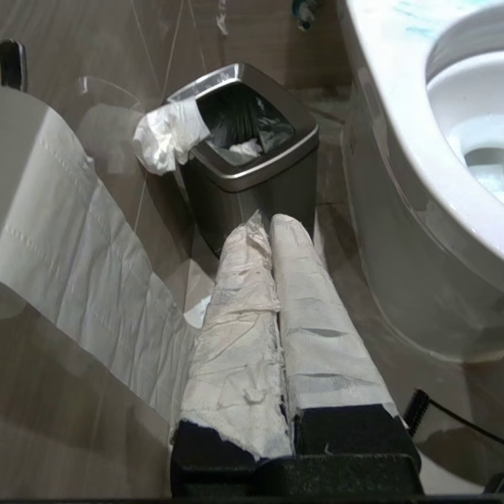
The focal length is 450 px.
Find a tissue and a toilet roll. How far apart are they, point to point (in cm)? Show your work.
Tissue: pixel (171, 130), depth ~ 67.7 cm
Toilet roll: pixel (12, 219), depth ~ 21.0 cm
Gap across the image ~ 17.9 cm
Depth gap = 67.7 - 21.0 = 46.7 cm
Total distance = sqrt(gap across the image**2 + depth gap**2) = sqrt(17.9**2 + 46.7**2) = 50.0 cm
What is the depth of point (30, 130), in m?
0.232
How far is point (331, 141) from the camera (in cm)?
106.9
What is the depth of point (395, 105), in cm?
48.0
